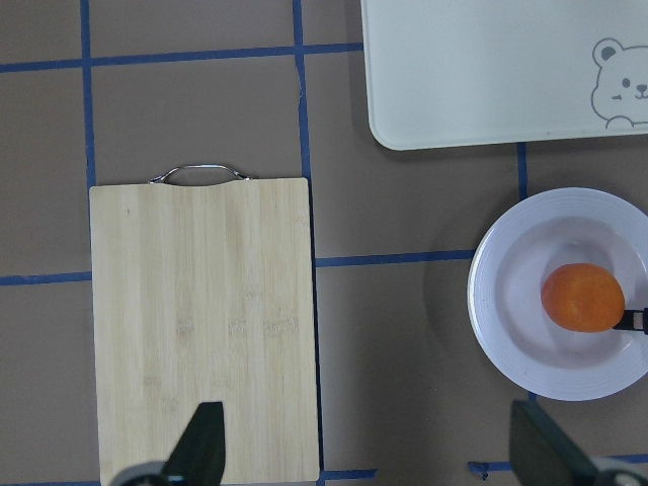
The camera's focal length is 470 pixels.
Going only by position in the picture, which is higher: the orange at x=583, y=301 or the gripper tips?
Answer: the orange at x=583, y=301
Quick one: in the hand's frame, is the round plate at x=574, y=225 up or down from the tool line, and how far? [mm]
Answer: up: 39 mm
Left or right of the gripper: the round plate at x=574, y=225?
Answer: right
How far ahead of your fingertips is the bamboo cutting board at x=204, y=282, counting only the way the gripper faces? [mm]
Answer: 359 mm
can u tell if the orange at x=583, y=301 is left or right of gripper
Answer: right
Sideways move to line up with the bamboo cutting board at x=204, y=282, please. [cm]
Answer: left: 15.1 cm
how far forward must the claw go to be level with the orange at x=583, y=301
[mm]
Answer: 298 mm
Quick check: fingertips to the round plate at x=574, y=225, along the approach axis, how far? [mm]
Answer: 351 mm
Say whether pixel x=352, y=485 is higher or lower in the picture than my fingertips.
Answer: lower
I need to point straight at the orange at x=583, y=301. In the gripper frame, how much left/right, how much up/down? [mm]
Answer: right: 236 mm, down: 31 mm
